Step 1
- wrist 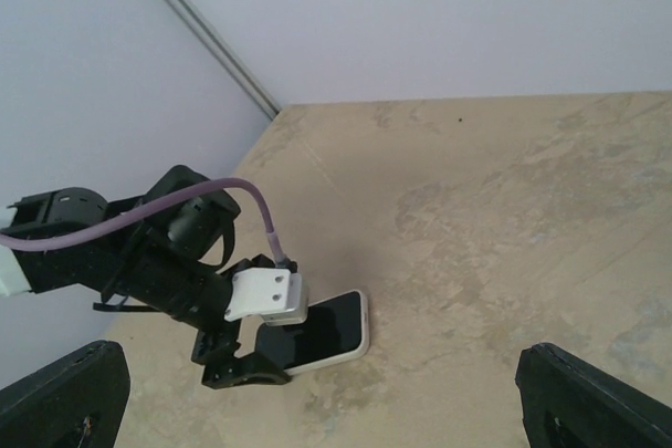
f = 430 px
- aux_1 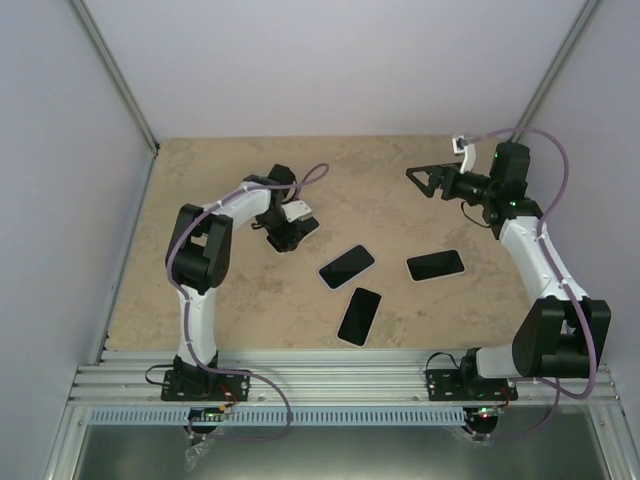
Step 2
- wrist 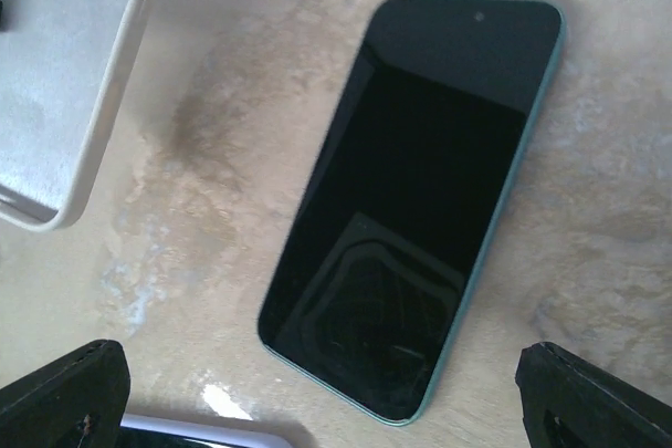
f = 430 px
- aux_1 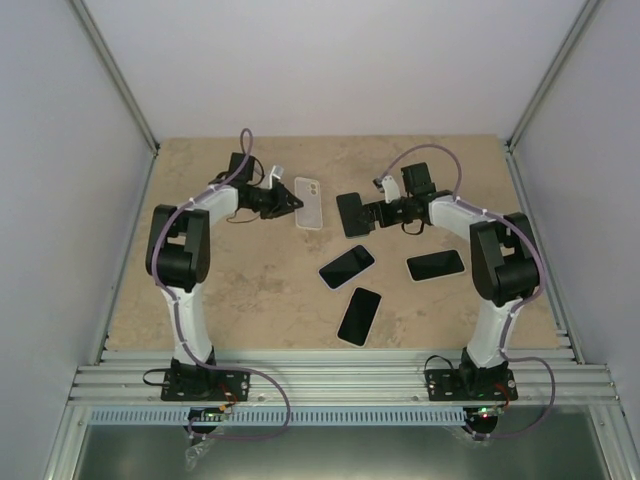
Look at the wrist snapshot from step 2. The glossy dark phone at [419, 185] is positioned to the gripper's right.
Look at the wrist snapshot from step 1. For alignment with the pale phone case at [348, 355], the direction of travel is right.
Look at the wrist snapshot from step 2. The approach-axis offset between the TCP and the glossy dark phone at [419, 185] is 2.7 in.
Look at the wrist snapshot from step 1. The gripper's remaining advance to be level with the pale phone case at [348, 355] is 10.0 in.
